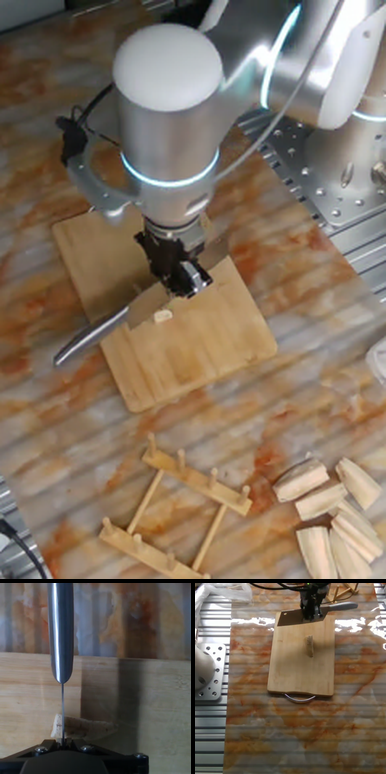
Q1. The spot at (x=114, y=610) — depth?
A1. 328mm

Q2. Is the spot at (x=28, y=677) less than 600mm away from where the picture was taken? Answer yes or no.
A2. Yes

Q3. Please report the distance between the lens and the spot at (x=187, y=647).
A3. 333mm

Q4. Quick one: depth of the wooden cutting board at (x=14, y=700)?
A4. 299mm

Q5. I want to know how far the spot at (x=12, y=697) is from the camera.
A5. 299mm

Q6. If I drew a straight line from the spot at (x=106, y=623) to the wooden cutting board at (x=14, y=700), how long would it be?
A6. 159mm

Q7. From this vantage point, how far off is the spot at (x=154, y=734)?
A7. 310mm

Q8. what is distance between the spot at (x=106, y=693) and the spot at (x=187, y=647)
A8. 125mm

